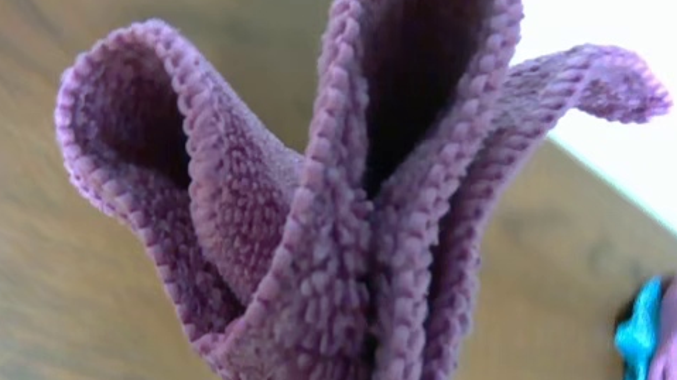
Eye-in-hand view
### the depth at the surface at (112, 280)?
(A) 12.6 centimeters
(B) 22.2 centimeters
B

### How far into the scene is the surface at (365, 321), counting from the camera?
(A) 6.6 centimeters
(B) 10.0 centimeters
A

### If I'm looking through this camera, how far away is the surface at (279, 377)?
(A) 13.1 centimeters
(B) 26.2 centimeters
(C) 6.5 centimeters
C

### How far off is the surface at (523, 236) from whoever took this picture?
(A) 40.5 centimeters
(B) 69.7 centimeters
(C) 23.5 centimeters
A

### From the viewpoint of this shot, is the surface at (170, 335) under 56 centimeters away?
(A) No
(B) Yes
B

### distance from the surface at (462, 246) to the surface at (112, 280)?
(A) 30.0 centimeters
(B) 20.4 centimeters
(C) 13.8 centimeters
B

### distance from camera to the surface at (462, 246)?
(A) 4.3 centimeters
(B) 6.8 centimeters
B

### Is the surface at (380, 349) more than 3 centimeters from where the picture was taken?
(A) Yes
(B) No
A

